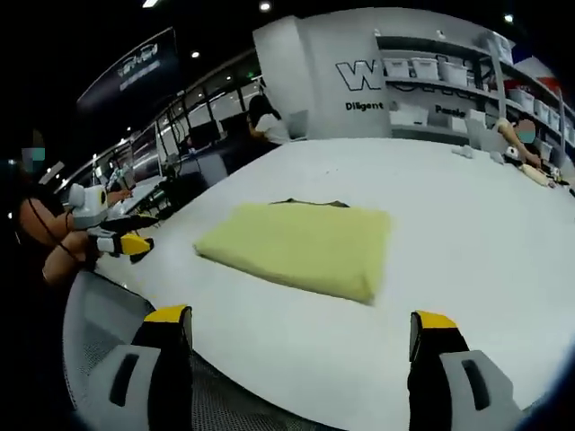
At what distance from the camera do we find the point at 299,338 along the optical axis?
198mm

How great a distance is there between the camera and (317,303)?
0.23 m

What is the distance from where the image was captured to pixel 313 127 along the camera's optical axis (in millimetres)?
2330

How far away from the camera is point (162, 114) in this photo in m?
3.95

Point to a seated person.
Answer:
(269, 120)

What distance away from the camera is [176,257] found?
38.0 centimetres

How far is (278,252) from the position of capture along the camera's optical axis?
32.7 cm

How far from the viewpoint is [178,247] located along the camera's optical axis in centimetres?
41.3

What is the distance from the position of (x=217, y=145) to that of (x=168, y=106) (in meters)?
3.56

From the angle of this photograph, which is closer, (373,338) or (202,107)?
(373,338)

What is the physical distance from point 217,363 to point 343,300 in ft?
0.61

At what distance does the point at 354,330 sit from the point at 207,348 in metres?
0.19

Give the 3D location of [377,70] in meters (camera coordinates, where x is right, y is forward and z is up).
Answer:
(1.070, 1.747, 2.075)

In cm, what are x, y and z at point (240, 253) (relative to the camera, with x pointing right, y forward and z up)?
(-10.8, 34.2, -5.4)

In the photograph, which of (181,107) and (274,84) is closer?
(274,84)

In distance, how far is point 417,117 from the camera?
64.19 inches

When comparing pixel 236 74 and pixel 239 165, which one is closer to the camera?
pixel 239 165

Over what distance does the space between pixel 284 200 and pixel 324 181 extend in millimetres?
146
